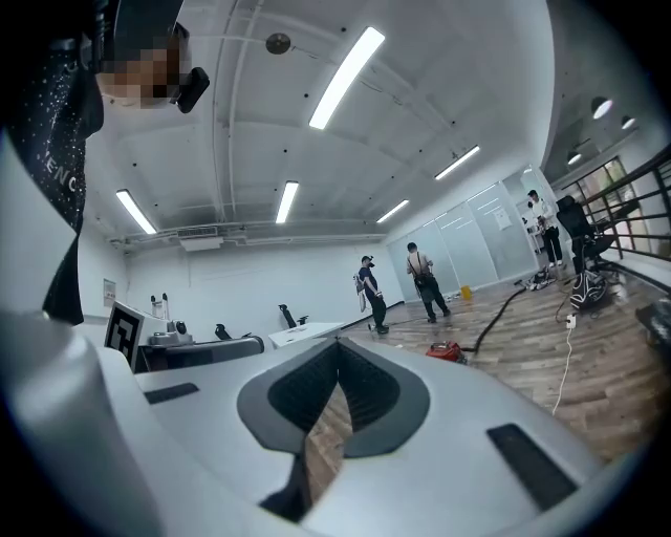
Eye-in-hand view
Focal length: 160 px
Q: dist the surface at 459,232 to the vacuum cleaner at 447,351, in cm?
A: about 465 centimeters
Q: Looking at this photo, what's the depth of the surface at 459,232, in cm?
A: about 409 centimeters
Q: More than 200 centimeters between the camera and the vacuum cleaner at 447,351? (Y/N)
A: N
